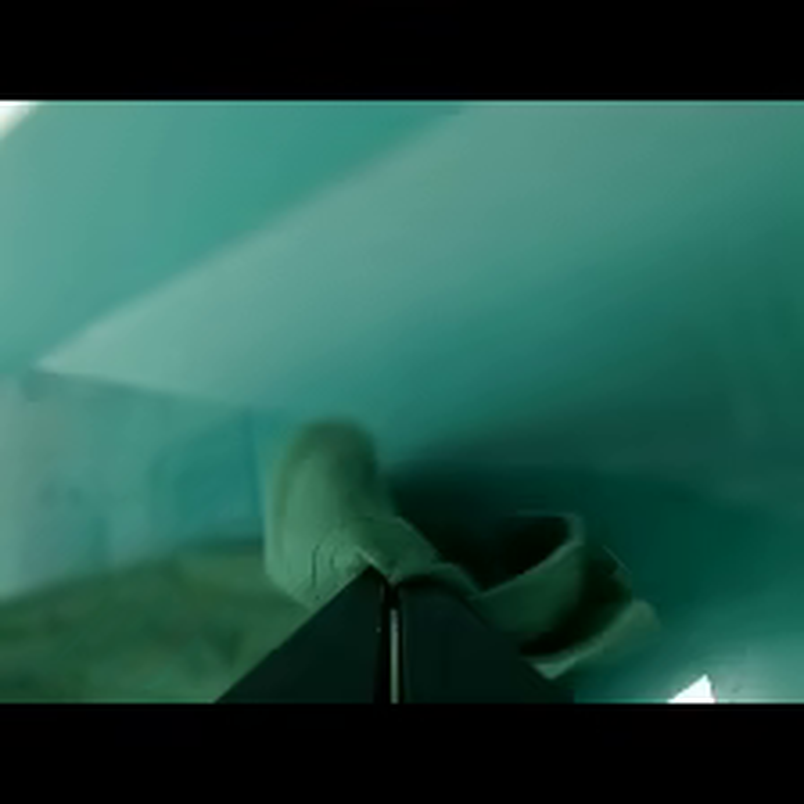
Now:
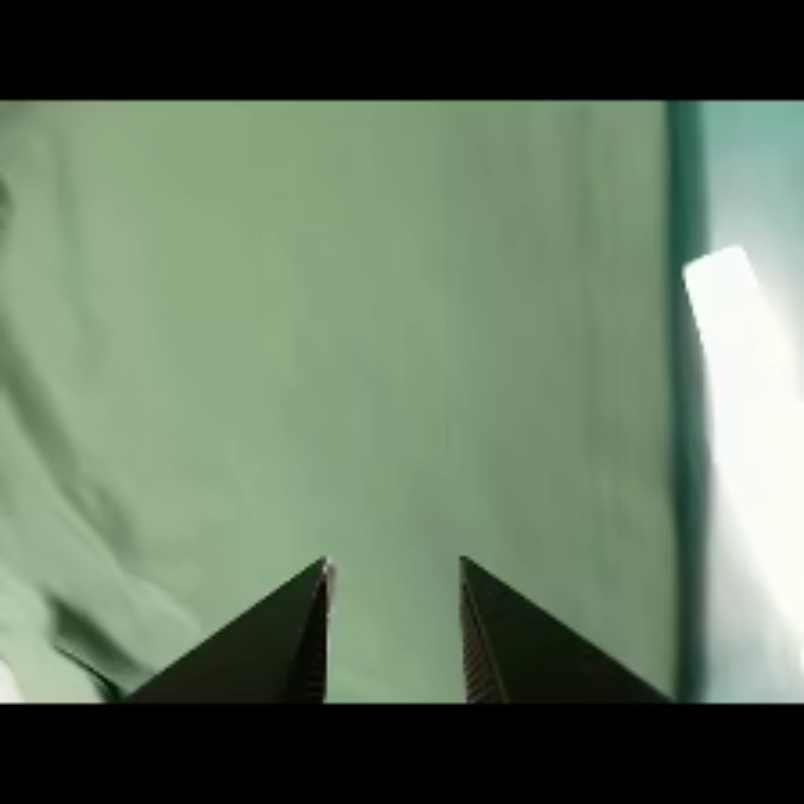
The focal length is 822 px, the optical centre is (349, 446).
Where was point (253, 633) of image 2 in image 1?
on the gripper
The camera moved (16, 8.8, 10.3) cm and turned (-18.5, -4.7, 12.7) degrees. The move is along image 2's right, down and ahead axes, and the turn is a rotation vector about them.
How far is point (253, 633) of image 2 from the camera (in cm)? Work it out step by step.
In image 1: it moves with the camera, so can't triangulate
Estimated depth ≈ 15.2 cm
